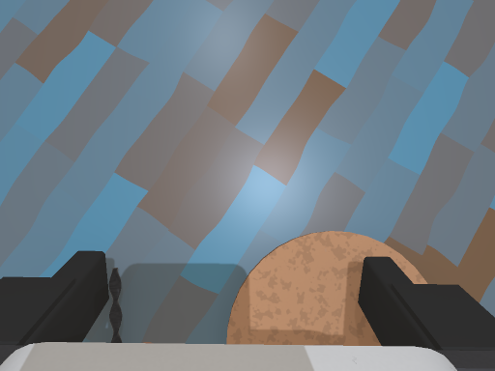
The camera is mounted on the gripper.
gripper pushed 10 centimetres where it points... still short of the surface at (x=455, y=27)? no
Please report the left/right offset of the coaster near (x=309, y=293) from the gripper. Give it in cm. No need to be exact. 3 centimetres right
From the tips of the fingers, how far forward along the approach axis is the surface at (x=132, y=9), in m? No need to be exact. around 0.06 metres
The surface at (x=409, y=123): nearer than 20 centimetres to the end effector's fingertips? yes
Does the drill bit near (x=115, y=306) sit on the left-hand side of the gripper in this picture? yes
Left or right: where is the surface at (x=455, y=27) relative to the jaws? right
